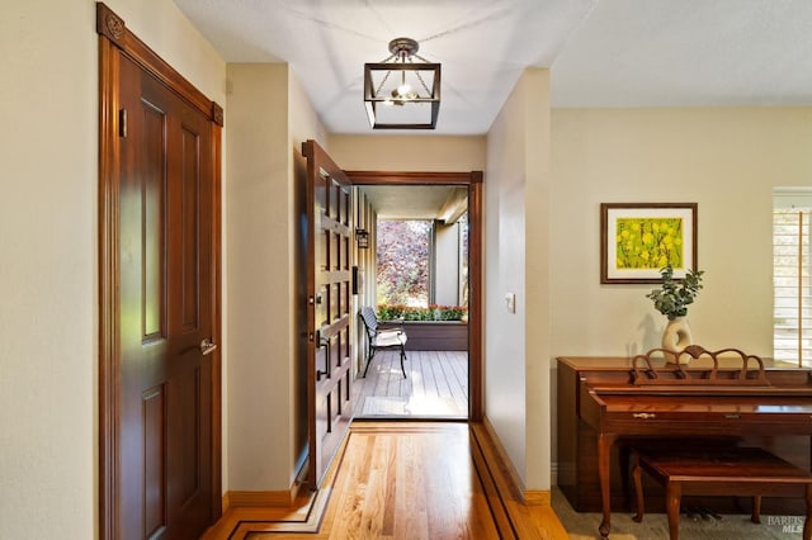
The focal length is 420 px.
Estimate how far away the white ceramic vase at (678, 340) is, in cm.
251.4
